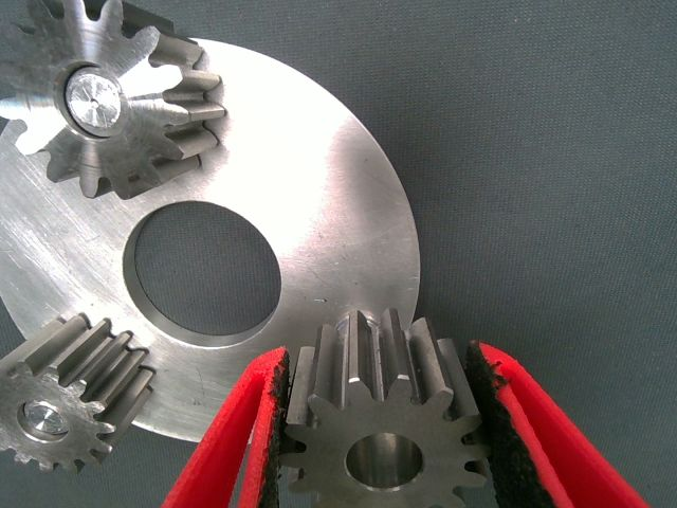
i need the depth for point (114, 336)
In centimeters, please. I'd estimate 13.5 cm.
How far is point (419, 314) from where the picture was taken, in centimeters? Looks like 13.8 cm.
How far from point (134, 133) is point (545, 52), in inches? Somewhere around 4.2 in.
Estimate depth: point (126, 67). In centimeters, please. Its depth is about 8.2 cm.
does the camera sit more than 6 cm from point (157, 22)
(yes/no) yes
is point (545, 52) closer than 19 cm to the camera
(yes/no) yes
